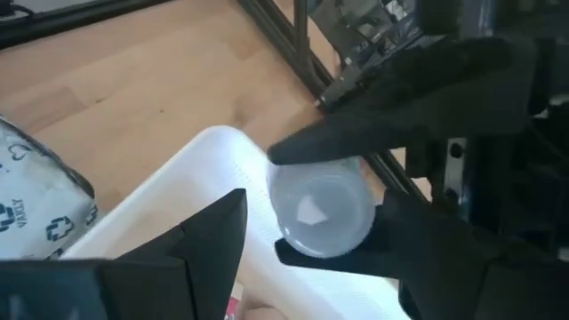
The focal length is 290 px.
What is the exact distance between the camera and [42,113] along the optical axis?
0.313 meters

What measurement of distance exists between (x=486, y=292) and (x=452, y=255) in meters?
0.011

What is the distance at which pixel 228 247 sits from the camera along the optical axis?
92 mm

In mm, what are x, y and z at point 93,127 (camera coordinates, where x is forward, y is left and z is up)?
(340, 226, 38)

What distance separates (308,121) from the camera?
58.4 centimetres

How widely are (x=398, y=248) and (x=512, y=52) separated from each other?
3.01 inches

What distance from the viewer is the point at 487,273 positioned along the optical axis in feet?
0.186

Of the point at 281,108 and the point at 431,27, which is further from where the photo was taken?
the point at 281,108

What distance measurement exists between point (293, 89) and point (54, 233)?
0.460 metres

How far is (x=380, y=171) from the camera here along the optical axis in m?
0.602

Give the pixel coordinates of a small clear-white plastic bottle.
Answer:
[320, 204]

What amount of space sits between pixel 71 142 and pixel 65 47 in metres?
0.130

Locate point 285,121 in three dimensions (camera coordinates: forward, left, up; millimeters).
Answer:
(544, -7, 72)

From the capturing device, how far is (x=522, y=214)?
0.384 ft

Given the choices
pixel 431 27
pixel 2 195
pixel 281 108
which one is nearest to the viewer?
pixel 431 27

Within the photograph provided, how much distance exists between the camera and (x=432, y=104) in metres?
0.102

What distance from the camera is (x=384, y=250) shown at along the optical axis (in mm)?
115

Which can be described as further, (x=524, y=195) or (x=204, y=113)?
(x=204, y=113)
